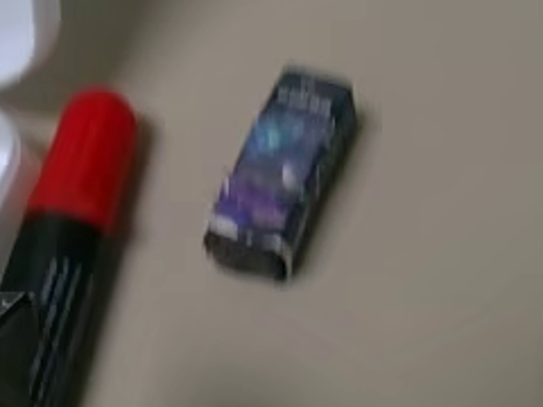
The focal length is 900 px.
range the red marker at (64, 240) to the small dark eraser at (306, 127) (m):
0.054
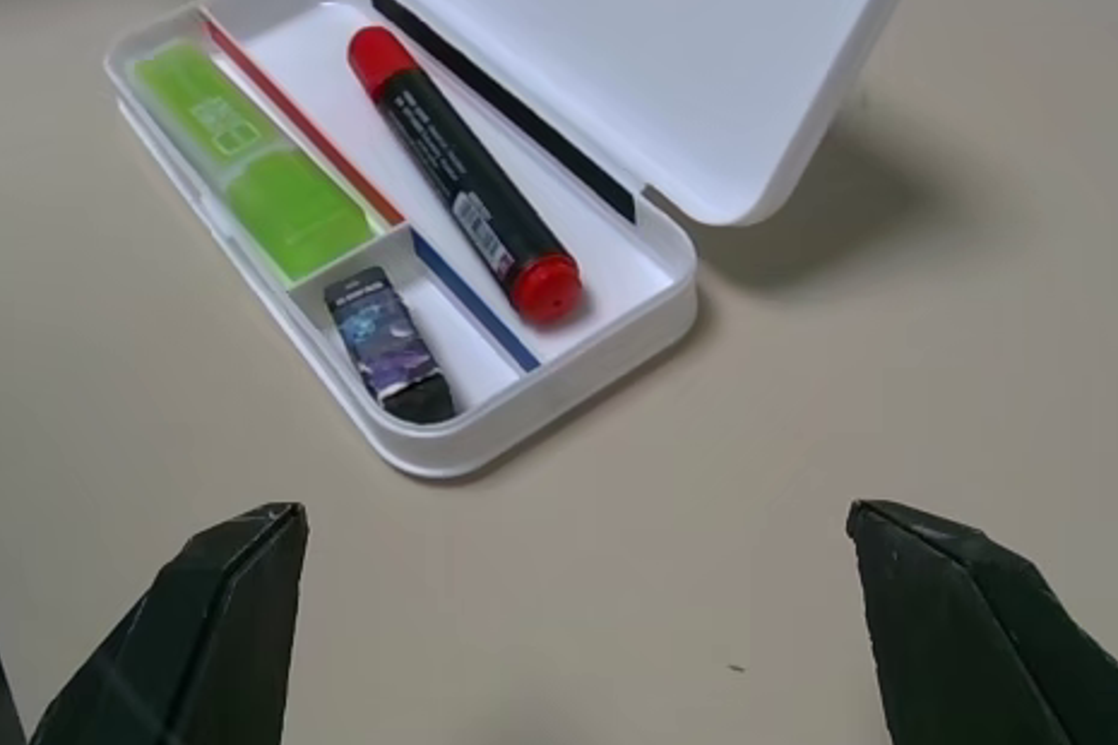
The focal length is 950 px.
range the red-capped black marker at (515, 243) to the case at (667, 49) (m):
0.060
